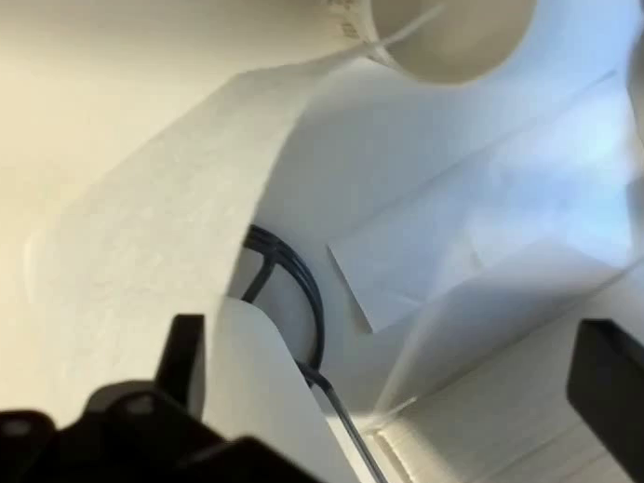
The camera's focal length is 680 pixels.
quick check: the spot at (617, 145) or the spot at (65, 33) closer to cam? the spot at (65, 33)
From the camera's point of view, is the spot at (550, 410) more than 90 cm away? no
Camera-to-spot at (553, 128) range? 49.5 cm
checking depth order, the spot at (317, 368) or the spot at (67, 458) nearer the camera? the spot at (67, 458)
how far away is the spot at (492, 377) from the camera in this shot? 51.1 cm
